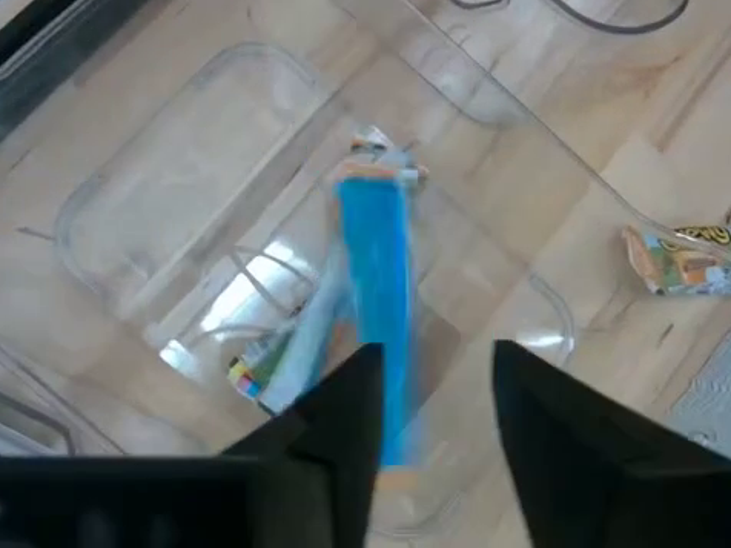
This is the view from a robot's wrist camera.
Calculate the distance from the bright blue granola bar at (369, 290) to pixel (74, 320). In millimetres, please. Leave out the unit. 134
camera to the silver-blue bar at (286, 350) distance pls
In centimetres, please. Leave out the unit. 23.4
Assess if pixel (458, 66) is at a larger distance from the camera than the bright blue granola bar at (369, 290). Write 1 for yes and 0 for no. 1
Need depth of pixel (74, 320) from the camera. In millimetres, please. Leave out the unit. 231
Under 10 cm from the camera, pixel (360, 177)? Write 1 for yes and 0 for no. 0
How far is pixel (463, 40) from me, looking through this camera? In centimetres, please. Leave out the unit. 26.2
